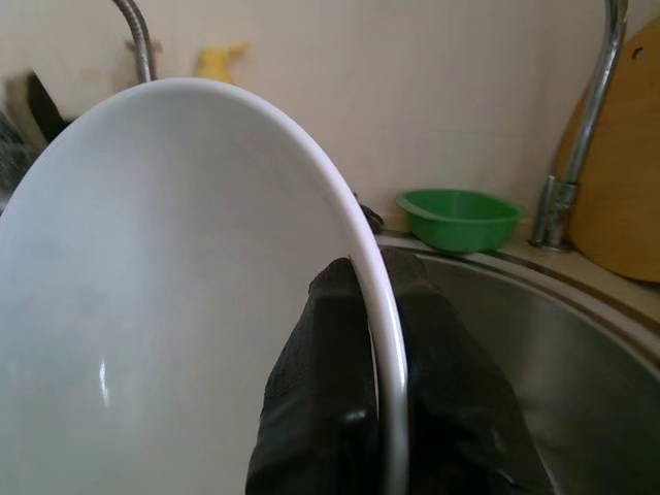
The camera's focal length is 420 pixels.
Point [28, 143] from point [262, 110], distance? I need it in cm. ~44.8 cm
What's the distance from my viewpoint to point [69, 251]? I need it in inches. ~5.4 in
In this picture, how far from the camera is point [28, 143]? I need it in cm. ~42.0 cm
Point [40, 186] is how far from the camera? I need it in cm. ~12.6 cm
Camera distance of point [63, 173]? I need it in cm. ~12.7 cm
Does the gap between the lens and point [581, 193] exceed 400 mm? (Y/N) Y
